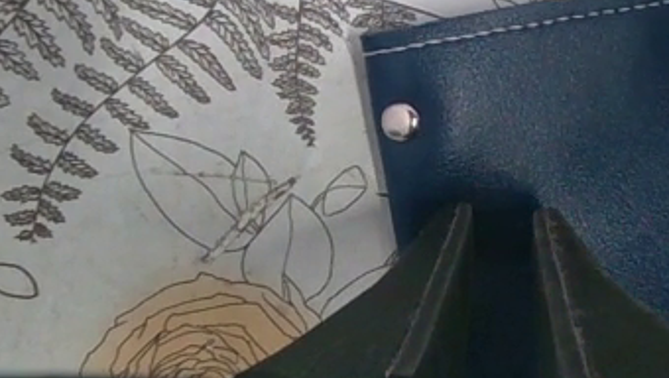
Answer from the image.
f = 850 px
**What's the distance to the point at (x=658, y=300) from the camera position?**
0.150 metres

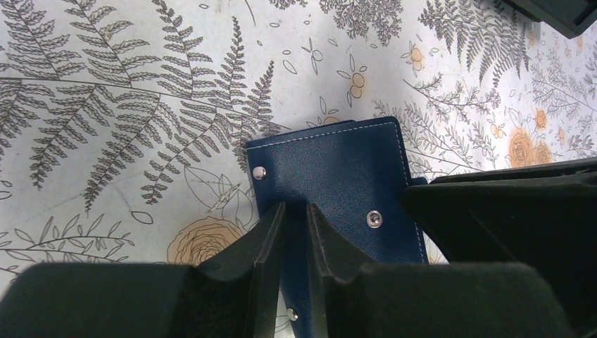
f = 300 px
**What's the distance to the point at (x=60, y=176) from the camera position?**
0.116 metres

